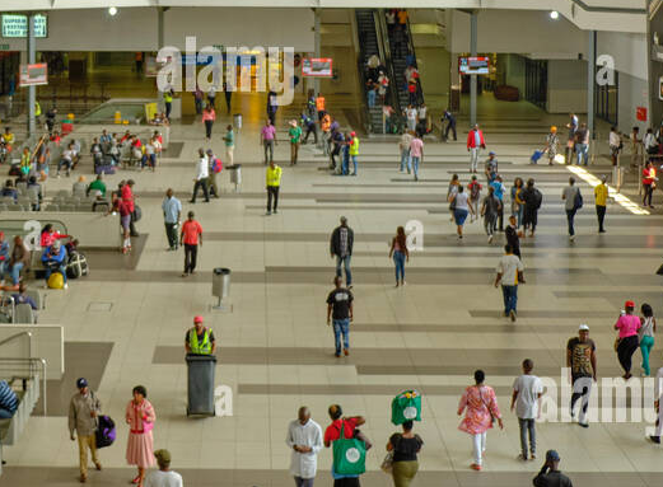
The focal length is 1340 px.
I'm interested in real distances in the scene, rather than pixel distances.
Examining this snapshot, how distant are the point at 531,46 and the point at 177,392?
107ft

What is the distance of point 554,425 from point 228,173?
19759 millimetres

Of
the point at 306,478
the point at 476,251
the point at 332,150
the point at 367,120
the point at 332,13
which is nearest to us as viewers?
the point at 306,478

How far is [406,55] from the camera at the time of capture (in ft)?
155

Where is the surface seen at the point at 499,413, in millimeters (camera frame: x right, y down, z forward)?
(1777, 1804, 14718)

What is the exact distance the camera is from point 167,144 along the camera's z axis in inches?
1552

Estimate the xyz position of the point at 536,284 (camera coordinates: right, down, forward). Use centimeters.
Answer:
(330, 64, 2223)

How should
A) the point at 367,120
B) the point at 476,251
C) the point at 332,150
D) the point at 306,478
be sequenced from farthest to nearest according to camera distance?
the point at 367,120
the point at 332,150
the point at 476,251
the point at 306,478

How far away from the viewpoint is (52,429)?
1483 centimetres

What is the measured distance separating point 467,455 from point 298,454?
2.79 metres

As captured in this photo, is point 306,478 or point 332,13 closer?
point 306,478

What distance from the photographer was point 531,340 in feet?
61.4

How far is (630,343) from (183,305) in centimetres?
699

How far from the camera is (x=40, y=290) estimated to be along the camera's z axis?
2127cm

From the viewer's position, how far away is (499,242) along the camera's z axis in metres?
25.9

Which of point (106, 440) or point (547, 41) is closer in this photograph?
point (106, 440)

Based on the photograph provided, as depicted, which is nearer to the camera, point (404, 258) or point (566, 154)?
point (404, 258)

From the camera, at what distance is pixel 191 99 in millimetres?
50768

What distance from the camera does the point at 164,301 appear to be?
67.4 ft

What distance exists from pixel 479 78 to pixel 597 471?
42.4 metres

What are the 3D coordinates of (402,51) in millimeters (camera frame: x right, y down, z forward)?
(2529, -6837, 47632)

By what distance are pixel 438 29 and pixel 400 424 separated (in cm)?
5004

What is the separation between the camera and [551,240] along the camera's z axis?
1029 inches
